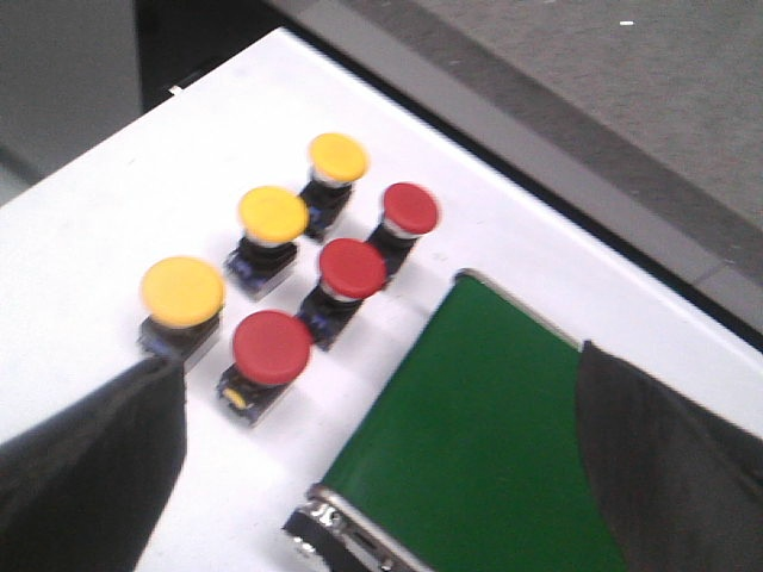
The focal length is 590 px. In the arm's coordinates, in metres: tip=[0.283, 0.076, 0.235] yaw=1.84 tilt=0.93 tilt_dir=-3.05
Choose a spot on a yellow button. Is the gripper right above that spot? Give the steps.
Yellow button: at (181, 288)
Spot straight below the gripper: (258, 547)
Error right in the picture ≈ -0.057 m
Error up in the picture ≈ 0.102 m
Picture right, in the arm's axes = (cos(yaw), sin(yaw)) = (cos(1.84), sin(1.84)) = (-0.266, 0.964)
Picture up, in the arm's axes = (-sin(yaw), cos(yaw)) = (-0.964, -0.266)
Move = error right × picture right + error up × picture up = -0.057 × (-0.266, 0.964) + 0.102 × (-0.964, -0.266) = (-0.083, -0.082) m
Goal = tip + move = (0.283, 0.076) + (-0.083, -0.082) = (0.200, -0.006) m
Distance to move = √((-0.083)² + (-0.082)²) = 0.117 m
Lined up (within 0.02 m)? 0.117 ≥ 0.02, so no
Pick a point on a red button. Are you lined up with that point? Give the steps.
Red button: at (271, 340)
Spot straight below the gripper: (258, 547)
Error right in the picture ≈ -0.013 m (as if seen from straight overhead; perspective puts the point's pixel right of the landing spot)
Error up in the picture ≈ 0.081 m
Picture right, in the arm's axes = (cos(yaw), sin(yaw)) = (cos(1.84), sin(1.84)) = (-0.266, 0.964)
Picture up, in the arm's axes = (-sin(yaw), cos(yaw)) = (-0.964, -0.266)
Move = error right × picture right + error up × picture up = -0.013 × (-0.266, 0.964) + 0.081 × (-0.964, -0.266) = (-0.075, -0.034) m
Goal = tip + move = (0.283, 0.076) + (-0.075, -0.034) = (0.208, 0.042) m
Distance to move = √((-0.075)² + (-0.034)²) = 0.082 m
Lined up (within 0.02 m)? 0.082 ≥ 0.02, so no
